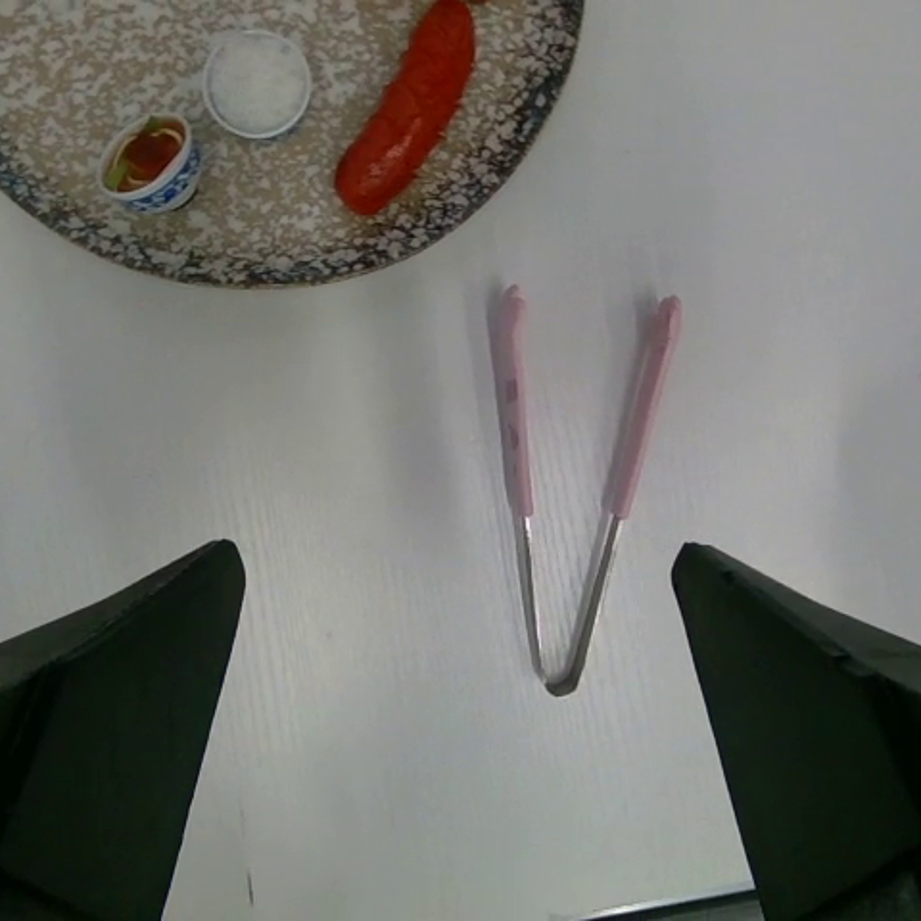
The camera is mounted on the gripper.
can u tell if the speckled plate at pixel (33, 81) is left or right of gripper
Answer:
left
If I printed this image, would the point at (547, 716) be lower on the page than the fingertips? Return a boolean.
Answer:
true
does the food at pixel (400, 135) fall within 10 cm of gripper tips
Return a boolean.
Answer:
false
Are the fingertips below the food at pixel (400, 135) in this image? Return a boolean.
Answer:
true
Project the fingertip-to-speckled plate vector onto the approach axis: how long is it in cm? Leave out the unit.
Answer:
23.3
